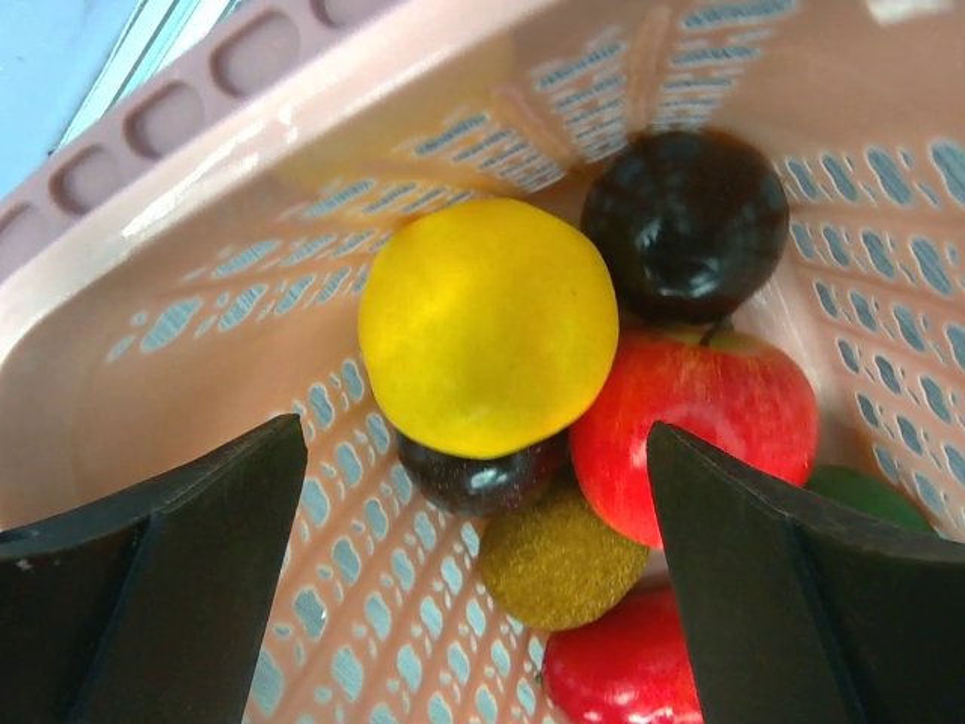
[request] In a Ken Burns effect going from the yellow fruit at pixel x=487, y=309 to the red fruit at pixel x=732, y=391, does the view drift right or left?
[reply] right
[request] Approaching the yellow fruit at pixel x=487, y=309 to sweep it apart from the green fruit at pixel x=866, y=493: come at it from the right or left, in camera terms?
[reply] right
